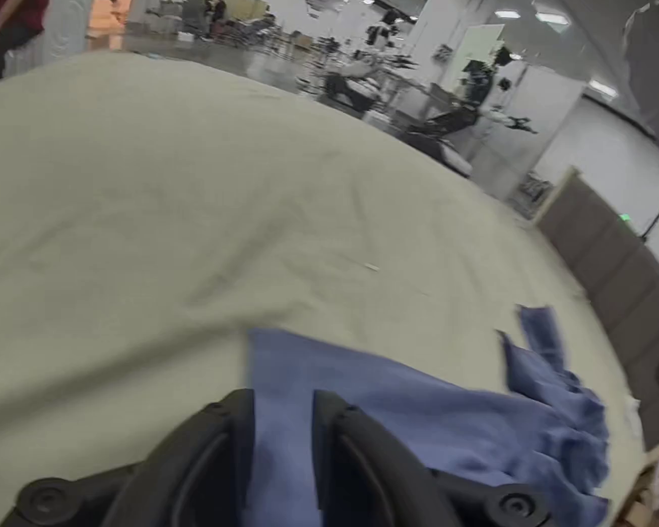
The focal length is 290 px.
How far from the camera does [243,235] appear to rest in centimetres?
23.1

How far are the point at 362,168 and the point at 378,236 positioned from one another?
20.3cm

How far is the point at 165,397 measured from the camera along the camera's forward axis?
0.405ft

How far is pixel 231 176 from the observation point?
0.946ft

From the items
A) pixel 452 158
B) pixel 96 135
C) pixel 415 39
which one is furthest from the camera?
pixel 415 39

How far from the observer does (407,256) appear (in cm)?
33.9

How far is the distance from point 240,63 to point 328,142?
393.4cm

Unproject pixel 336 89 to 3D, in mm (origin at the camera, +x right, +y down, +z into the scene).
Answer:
(168, -2361, 3460)

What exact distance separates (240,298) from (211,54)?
15.043ft

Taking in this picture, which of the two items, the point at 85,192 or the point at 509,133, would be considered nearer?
the point at 85,192

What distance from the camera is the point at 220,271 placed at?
195 mm

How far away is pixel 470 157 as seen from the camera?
131.59 inches

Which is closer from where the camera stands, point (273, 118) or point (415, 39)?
point (273, 118)

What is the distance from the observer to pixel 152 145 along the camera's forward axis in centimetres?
26.9

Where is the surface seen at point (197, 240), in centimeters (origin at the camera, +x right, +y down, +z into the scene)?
(-10.1, -1.9, 20.5)

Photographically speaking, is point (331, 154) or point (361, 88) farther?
point (361, 88)

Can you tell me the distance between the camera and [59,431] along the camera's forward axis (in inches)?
3.20

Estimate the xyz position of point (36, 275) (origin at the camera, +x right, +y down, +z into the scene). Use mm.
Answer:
(-189, 6, 118)

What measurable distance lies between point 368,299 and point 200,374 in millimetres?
154

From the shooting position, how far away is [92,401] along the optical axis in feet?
0.330

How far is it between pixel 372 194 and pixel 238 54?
16.293 feet

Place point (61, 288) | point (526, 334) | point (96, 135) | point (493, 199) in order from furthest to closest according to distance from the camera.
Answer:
point (493, 199) > point (526, 334) > point (96, 135) > point (61, 288)

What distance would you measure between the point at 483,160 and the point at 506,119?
104.9 centimetres
